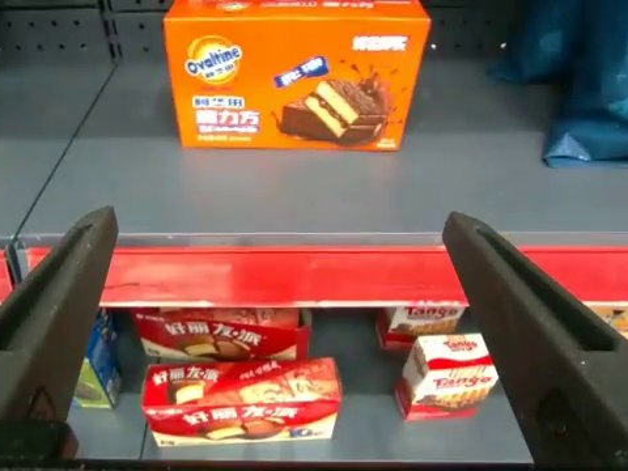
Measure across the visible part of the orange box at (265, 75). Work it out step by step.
Real span ≈ 18.6 cm
Edges: (170, 75), (416, 75)
Span in the image = 416 - 170 = 246 px
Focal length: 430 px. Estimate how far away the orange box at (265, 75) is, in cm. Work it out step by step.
Depth = focal length · real span / span in the image = 430 · 18.6 / 246 = 32.5 cm
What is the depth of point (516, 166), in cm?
32.5
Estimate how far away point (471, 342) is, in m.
0.524
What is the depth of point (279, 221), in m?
0.288
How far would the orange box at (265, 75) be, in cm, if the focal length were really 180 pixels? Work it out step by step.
Depth = focal length · real span / span in the image = 180 · 18.6 / 246 = 13.6 cm
